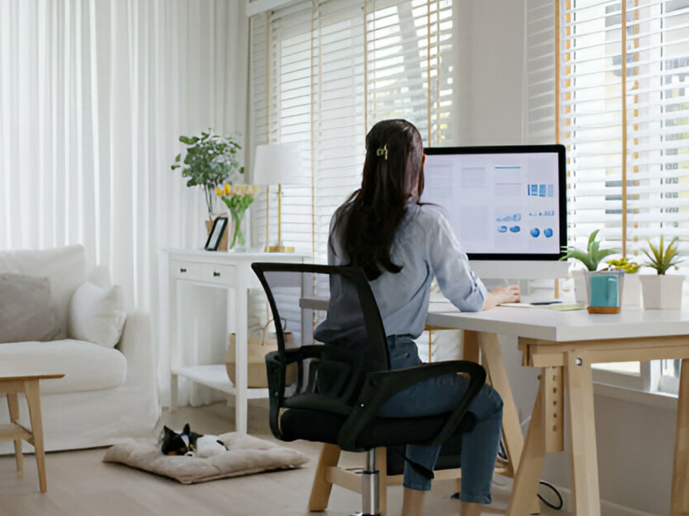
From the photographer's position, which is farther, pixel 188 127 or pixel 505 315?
pixel 188 127

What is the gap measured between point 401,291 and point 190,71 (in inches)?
127

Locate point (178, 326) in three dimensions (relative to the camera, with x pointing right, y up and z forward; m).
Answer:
(-0.82, -0.34, 5.05)

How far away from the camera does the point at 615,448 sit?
125 inches

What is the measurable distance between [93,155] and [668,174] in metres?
3.09

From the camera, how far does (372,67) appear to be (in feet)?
14.5

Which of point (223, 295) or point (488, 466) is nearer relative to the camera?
point (488, 466)

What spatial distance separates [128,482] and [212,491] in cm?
33

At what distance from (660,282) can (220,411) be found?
290 cm

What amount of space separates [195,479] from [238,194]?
1.57 meters

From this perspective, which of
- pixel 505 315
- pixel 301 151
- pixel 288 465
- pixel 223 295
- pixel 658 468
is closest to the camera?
pixel 505 315

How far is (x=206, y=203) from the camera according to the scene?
17.8ft

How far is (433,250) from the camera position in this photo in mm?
2485

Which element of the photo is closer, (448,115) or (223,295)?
(448,115)

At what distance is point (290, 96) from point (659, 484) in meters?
2.83

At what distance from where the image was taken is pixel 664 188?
3.00 meters

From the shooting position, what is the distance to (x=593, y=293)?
2642 mm

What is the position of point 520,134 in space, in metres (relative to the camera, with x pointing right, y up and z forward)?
(0.62, 0.44, 3.55)

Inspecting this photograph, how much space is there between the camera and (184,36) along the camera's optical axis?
5325mm

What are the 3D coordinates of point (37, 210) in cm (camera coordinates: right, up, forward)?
(-149, 23, 498)

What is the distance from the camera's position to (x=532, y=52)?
3.49 m

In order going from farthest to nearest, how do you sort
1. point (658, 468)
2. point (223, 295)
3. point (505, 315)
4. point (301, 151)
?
1. point (223, 295)
2. point (301, 151)
3. point (658, 468)
4. point (505, 315)

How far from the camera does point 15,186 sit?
492cm
